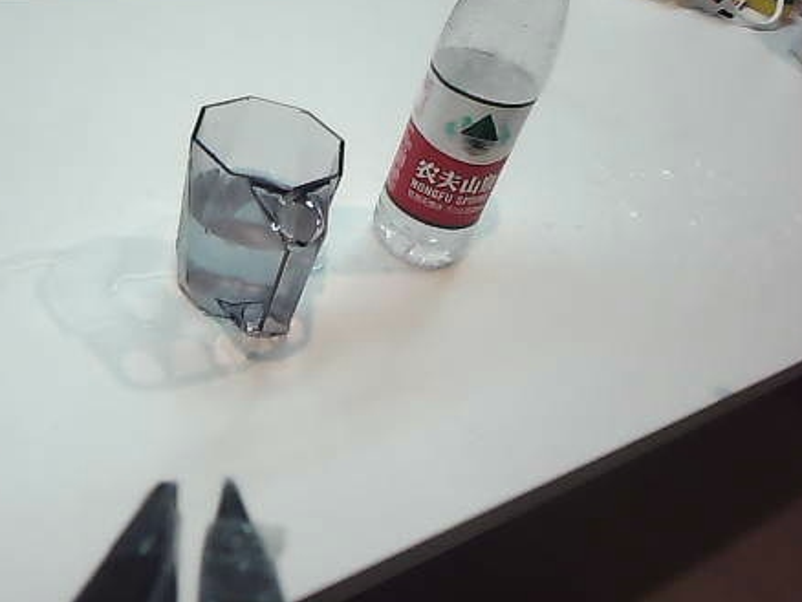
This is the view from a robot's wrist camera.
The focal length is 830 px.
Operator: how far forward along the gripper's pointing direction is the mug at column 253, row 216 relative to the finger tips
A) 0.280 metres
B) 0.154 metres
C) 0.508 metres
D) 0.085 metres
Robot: A) 0.280 metres
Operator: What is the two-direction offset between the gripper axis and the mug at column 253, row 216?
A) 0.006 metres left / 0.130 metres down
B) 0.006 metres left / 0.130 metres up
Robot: A) 0.006 metres left / 0.130 metres down
